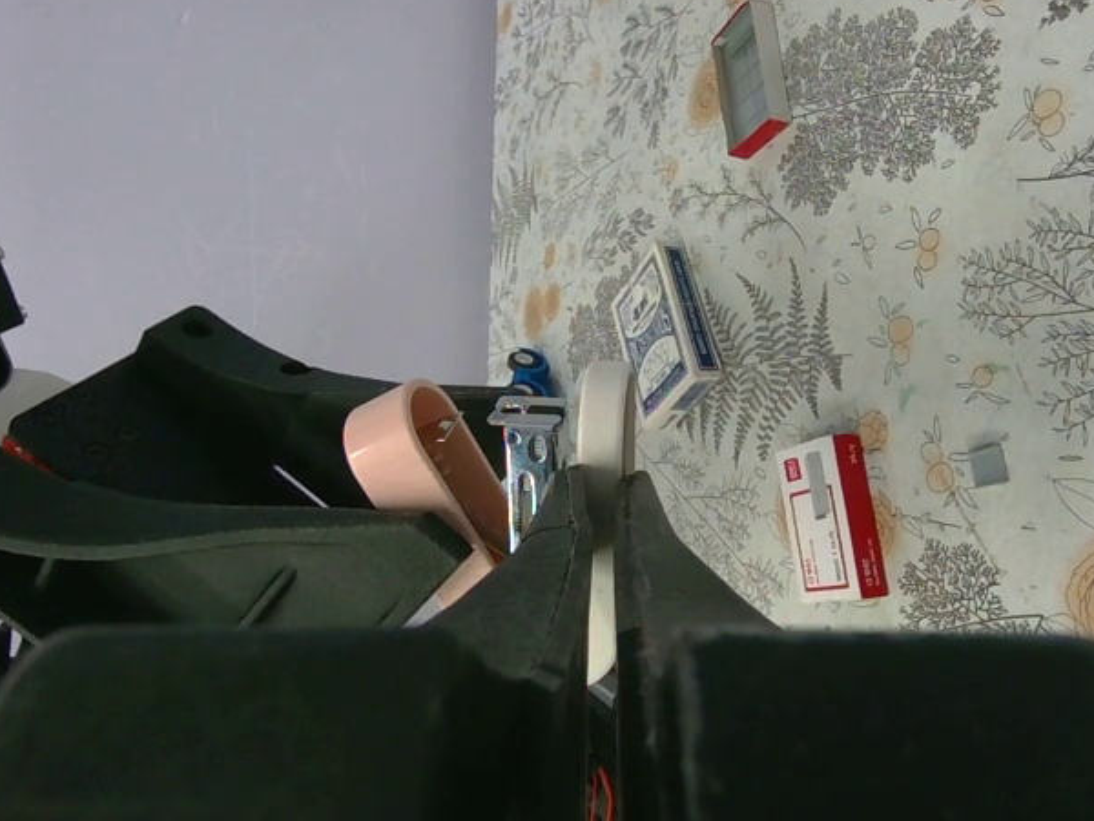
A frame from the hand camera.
**Identify whichever of the blue toy car and the red-and-white box @ <821, 466> lies farther from the camera. Return JSON.**
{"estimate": "blue toy car"}

**Estimate the red-and-white box @ <821, 466>'s real width, not how big it looks in the image. Use centimeters. Return JSON.**
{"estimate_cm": 3.9}

**which is bigger between the red-and-white box @ <821, 466> and the blue patterned box @ <659, 318>
Return JSON.**
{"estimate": "blue patterned box"}

